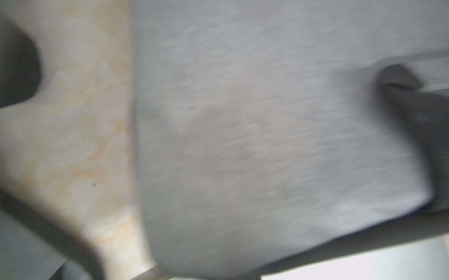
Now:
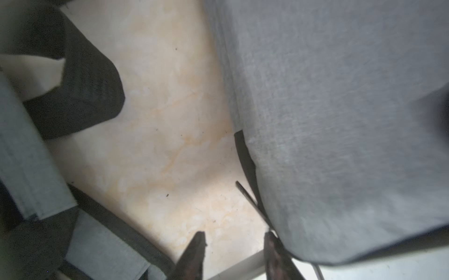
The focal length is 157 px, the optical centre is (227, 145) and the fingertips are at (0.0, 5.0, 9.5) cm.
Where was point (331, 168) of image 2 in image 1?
[228, 139]
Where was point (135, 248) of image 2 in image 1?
[49, 241]
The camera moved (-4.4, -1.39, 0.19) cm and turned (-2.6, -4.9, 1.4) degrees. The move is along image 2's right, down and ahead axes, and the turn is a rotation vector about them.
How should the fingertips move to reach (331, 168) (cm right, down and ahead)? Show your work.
Match in image 1: (228, 139)
Lens distortion: small
Corrected for the turn = (228, 139) rotated by (2.6, 4.9, -1.4) degrees = (241, 132)
Shift in x = 241 − 331 = -90 px
Pixels from centre = 241 − 227 = 14 px
Depth = (focal length × move right − pixels from centre × move ahead) ÷ shift = (157 × (-4.4) − 14 × 0.19) ÷ (-90) = (-690.8 − 2.66) ÷ (-90) = -693.46 ÷ (-90) = 7.7 cm
Right of the camera = (x − centre x) × depth ÷ focal length = (331 − 227) × 7.7 ÷ 157 = 5.1 cm
Down from the camera = (y − centre y) × depth ÷ focal length = (168 − 145) × 7.7 ÷ 157 = 1.1 cm
From the fingertips = (right, down, depth) − fingertips = (5.1, 1.1, 7.7) − (0.0, 5.0, 9.5) = (5.1, -3.9, -1.8) cm
Between the fingers? no
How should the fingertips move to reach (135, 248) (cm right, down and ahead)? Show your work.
Match in image 1: (49, 241)
Lens distortion: small
Corrected for the turn = (49, 241) rotated by (2.6, 4.9, -1.4) degrees = (83, 228)
Shift in x = 83 − 135 = -52 px
Pixels from centre = 83 − 227 = -144 px
Depth = (focal length × move right − pixels from centre × move ahead) ÷ shift = (157 × (-4.4) − (-144) × 0.19) ÷ (-52) = (-690.8 − (-27.36)) ÷ (-52) = -663.44 ÷ (-52) = 12.8 cm
Right of the camera ≈ -7.6 cm
Down from the camera ≈ 7.9 cm
From the fingertips = (right, down, depth) − fingertips = (-7.6, 7.9, 12.8) − (0.0, 5.0, 9.5) = (-7.6, 2.9, 3.3) cm
Between the fingers? no
